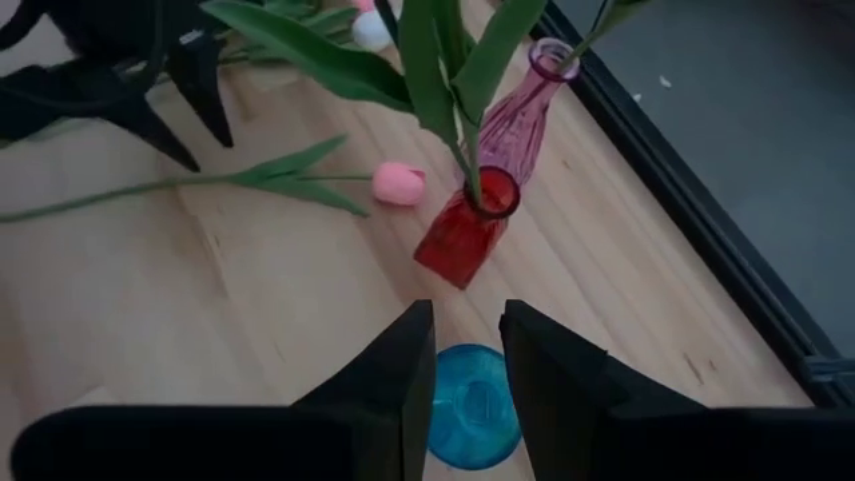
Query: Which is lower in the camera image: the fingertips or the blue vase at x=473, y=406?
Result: the blue vase at x=473, y=406
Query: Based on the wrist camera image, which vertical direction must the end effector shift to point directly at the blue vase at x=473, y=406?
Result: down
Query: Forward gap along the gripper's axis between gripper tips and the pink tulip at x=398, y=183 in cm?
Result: 25.9
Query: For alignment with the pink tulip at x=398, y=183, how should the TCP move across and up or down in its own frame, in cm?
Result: 3.8 to the left / 2.5 down
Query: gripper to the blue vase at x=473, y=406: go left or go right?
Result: right
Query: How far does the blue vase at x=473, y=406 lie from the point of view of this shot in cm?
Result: 24.3
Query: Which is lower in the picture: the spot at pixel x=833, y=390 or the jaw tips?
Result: the spot at pixel x=833, y=390
